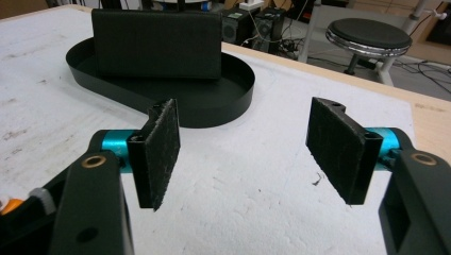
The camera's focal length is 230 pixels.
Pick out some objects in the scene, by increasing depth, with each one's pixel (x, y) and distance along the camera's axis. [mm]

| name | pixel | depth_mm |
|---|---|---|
| black oval tray | [201, 103] | 313 |
| black rectangular case | [156, 44] | 332 |
| black round stool | [364, 37] | 851 |
| black computer tower | [237, 23] | 1496 |
| black computer tower | [270, 21] | 1577 |

